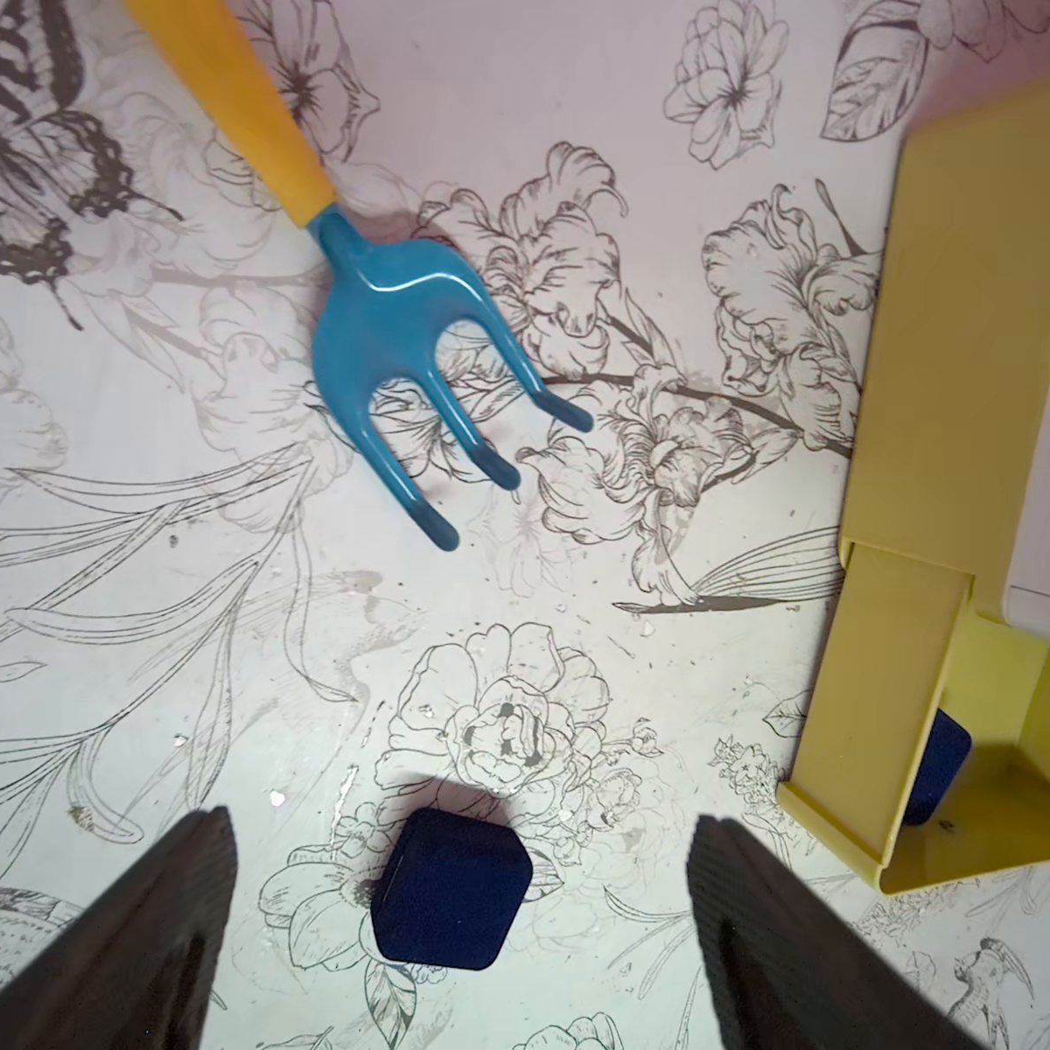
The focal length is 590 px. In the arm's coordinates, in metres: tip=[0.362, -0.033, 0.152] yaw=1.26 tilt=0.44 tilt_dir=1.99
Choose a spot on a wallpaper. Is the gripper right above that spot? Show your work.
Wallpaper: pixel (52, 596)
Going straight down, the gripper lands at: (344, 587)
Offset right in the image ≈ -0.098 m
Offset up in the image ≈ 0.006 m
Image right, in the arm's axes = (cos(yaw), sin(yaw)) = (cos(1.26), sin(1.26)) = (0.306, 0.952)
Image up, in the arm's axes = (-sin(yaw), cos(yaw)) = (-0.952, 0.306)
Move = offset right · image right + offset up · image up = -0.098 · (0.306, 0.952) + 0.006 · (-0.952, 0.306) = (-0.036, -0.091) m
Target = tip + move = (0.362, -0.033) + (-0.036, -0.091) = (0.326, -0.124) m
Length of the move = √((-0.036)² + (-0.091)²) = 0.098 m
Lined up (within 0.02 m)? 0.098 ≥ 0.02, so no
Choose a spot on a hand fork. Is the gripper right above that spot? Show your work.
Hand fork: pixel (402, 290)
Going straight down, the gripper lands at: (344, 587)
Offset right in the image ≈ 0.022 m
Offset up in the image ≈ 0.103 m
Image right, in the arm's axes = (cos(yaw), sin(yaw)) = (cos(1.26), sin(1.26)) = (0.306, 0.952)
Image up, in the arm's axes = (-sin(yaw), cos(yaw)) = (-0.952, 0.306)
Move = offset right · image right + offset up · image up = 0.022 · (0.306, 0.952) + 0.103 · (-0.952, 0.306) = (-0.091, 0.052) m
Target = tip + move = (0.362, -0.033) + (-0.091, 0.052) = (0.271, 0.019) m
Length of the move = √((-0.091)² + 0.052²) = 0.105 m
Lined up (within 0.02 m)? 0.105 ≥ 0.02, so no
